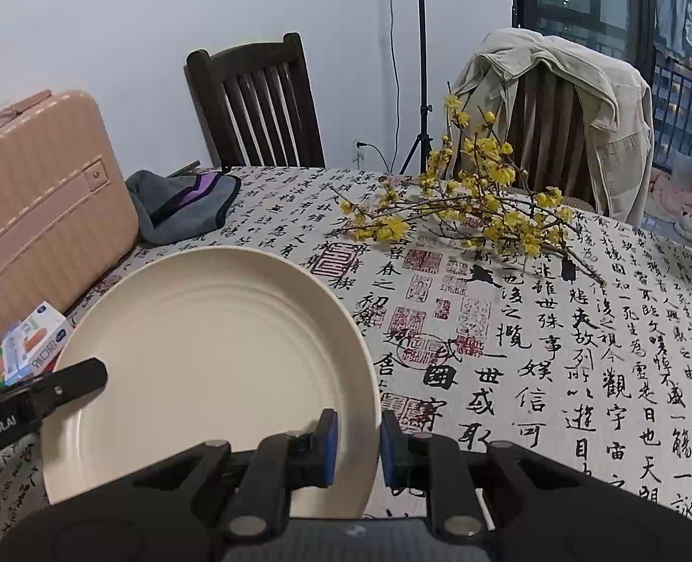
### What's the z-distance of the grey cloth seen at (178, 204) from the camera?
About 48.9 cm

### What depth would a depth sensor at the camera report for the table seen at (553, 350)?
About 26.5 cm

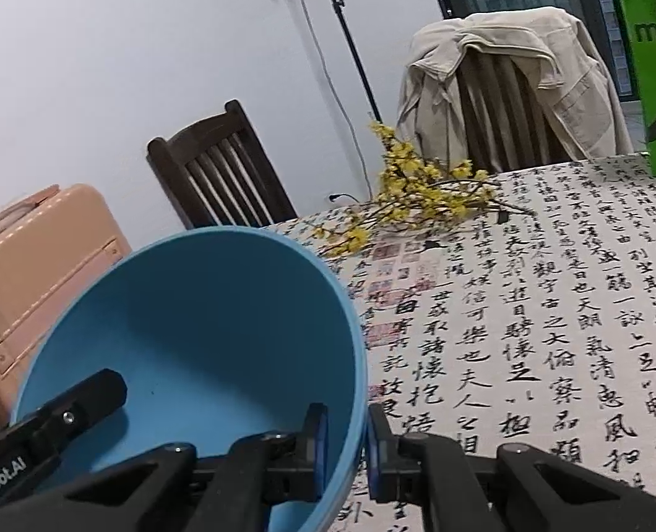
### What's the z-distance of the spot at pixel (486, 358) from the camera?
About 36.3 cm

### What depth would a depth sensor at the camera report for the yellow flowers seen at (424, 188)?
About 61.0 cm

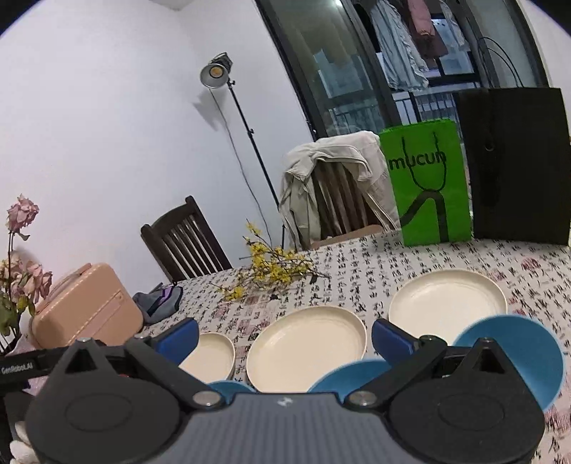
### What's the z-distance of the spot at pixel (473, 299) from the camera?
About 37.3 cm

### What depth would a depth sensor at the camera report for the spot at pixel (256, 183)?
About 189.4 cm

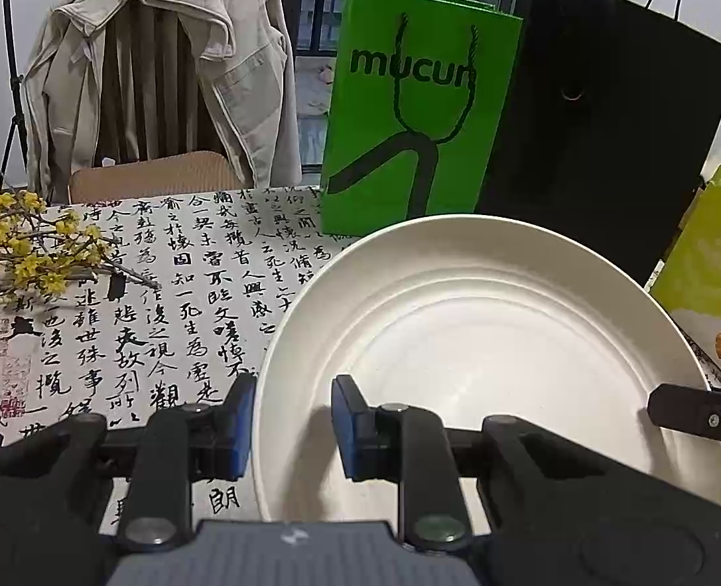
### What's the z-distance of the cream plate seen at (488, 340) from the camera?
About 20.5 cm

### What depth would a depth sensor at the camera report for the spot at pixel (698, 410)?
About 16.6 cm

